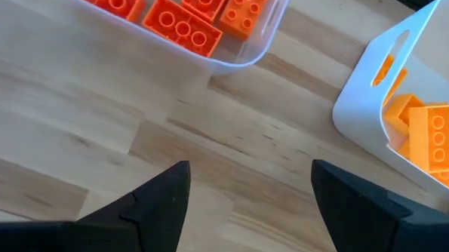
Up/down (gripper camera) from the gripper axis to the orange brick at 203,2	Up.
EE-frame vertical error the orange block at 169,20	0.069 meters up.
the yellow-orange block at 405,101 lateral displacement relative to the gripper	0.175 meters right.
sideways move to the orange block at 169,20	0.066 meters left.
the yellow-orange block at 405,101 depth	0.256 meters.
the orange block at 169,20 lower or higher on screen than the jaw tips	Higher.
